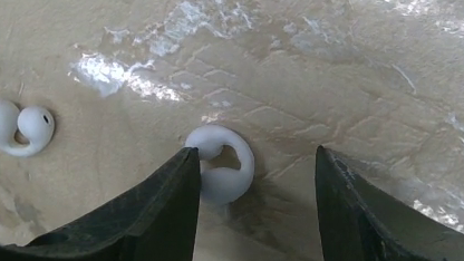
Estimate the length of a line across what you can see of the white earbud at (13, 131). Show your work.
Real size ≈ 1.8 cm
Endpoints: (10, 154), (18, 108)
Size in pixels = √((18 - 10)² + (154 - 108)²) = 47 px
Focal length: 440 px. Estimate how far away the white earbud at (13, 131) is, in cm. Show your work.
Distance from the camera = focal length · real size / size in pixels = 440 · 1.8 / 47 = 16.9 cm
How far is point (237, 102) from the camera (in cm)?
15.6
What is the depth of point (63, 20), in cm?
16.8
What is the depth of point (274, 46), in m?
0.15
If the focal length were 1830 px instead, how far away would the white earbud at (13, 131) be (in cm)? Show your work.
Distance from the camera = focal length · real size / size in pixels = 1830 · 1.8 / 47 = 70.1 cm
